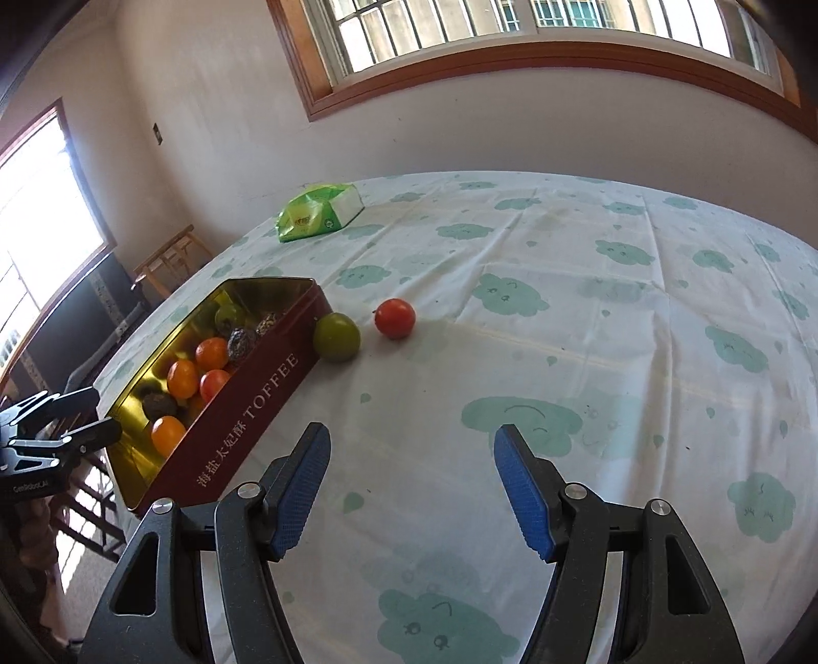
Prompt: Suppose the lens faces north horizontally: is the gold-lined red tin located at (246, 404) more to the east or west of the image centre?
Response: West.

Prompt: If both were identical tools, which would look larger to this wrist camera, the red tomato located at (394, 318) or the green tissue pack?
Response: The red tomato.

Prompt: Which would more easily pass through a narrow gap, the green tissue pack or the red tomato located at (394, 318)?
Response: The red tomato.

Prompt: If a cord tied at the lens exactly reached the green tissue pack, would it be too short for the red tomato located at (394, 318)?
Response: No.

